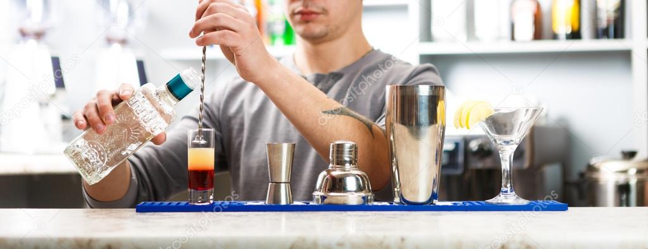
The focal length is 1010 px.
> How far is the metal cocktail shaker tin @ (416, 140) away from the shot glass @ (200, 166) in feet?
1.0 feet
> Give the depth of the blue bar mat relative to the camera. Measure in feet.
4.6 feet
> What's the straight distance from the blue bar mat @ (372, 206) over to the martini glass @ (507, 144) in feet?
0.8 feet
> For this photo, is the spot at (320, 56) or the shot glass @ (200, 166) closer to the camera?
the shot glass @ (200, 166)
> Length of the straight line joining the spot at (300, 118) and the spot at (229, 134) in feet?
1.8 feet
> Let me know the depth of the metal cocktail shaker tin @ (416, 140). Measure in feet.
4.7 feet
> the depth at the martini glass @ (507, 144) in feet?
4.9 feet
> Is the separation between the spot at (219, 15) and the camera under 2.8 feet?
no
